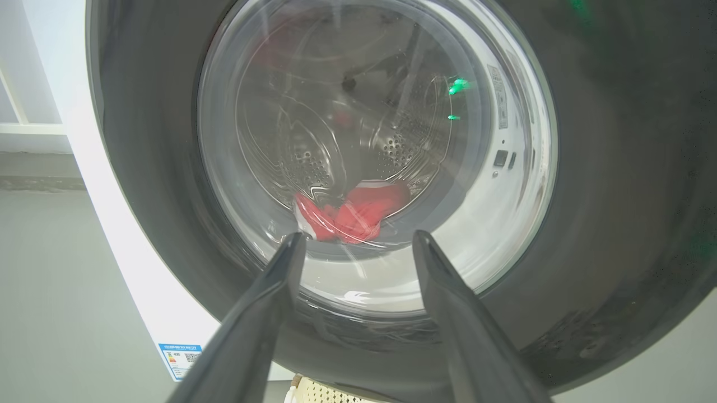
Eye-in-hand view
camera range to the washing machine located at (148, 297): 388 millimetres
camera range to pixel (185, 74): 255 millimetres
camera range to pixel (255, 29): 266 millimetres
